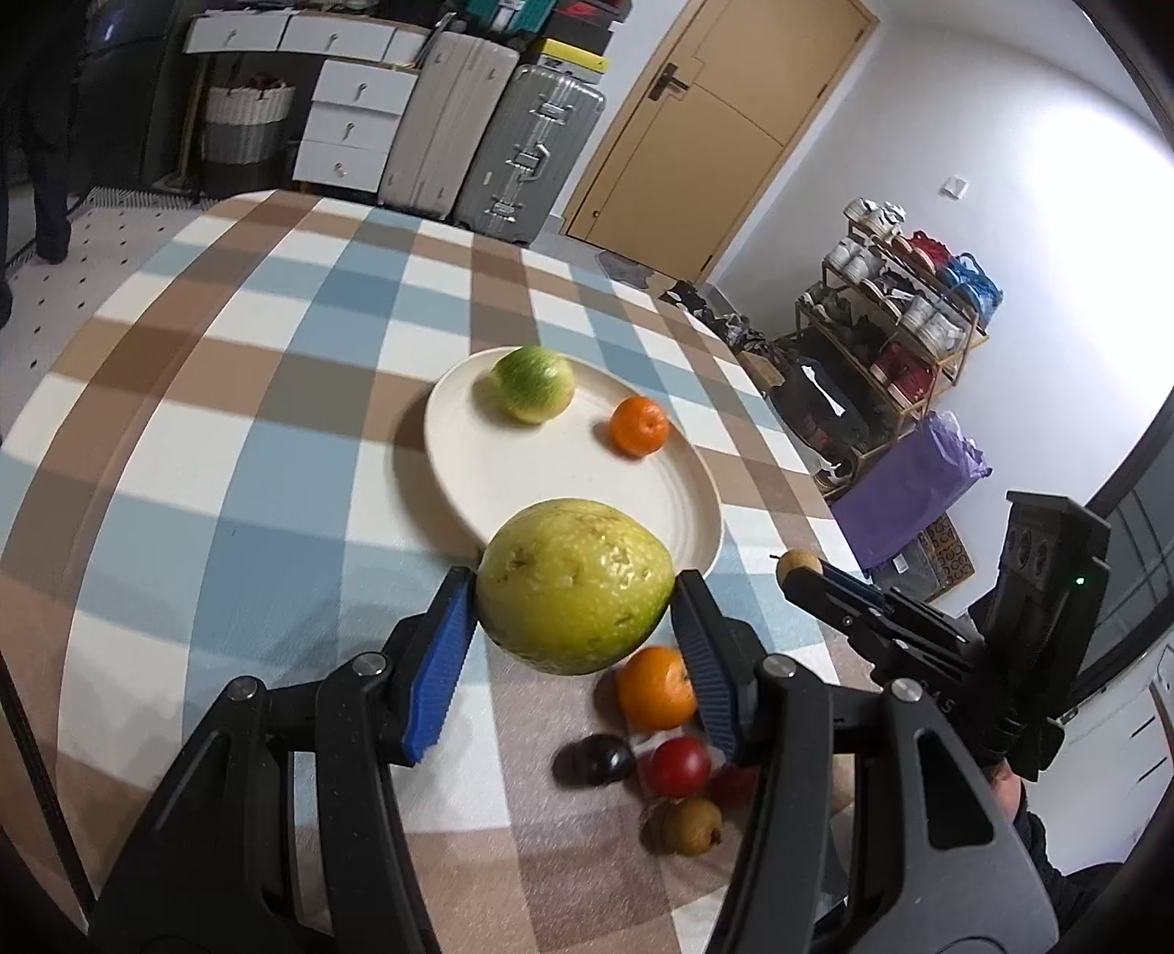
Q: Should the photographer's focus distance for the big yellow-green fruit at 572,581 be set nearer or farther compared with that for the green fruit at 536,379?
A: Nearer.
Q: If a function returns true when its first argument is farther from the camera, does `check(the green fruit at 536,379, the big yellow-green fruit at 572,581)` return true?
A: Yes.
